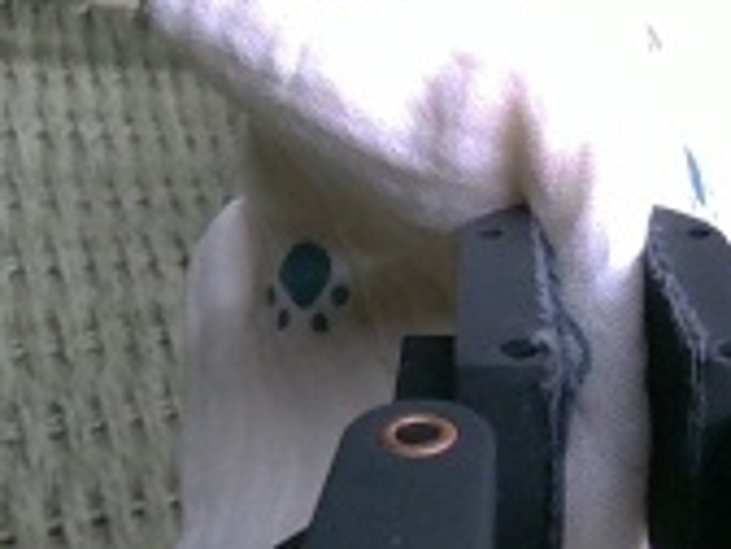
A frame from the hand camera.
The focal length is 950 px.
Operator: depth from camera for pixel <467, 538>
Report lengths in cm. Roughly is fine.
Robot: 6
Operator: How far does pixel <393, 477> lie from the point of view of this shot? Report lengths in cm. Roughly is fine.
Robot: 7
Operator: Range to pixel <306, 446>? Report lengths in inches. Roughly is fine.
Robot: 6
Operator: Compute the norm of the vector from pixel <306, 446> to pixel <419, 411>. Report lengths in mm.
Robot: 78
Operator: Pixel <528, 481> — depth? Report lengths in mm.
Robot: 78
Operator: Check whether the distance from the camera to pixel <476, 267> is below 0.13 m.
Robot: Yes
